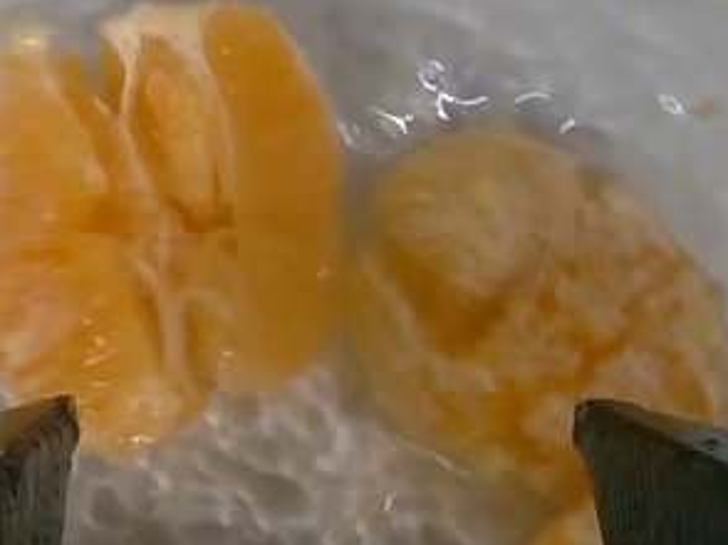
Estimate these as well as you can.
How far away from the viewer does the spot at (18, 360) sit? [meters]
0.139 meters

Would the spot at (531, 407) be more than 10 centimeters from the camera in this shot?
yep

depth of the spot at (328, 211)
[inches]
6.1 inches

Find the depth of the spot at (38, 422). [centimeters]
8.9 centimeters

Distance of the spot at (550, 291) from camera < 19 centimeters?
yep

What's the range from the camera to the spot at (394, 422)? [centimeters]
15.2 centimeters

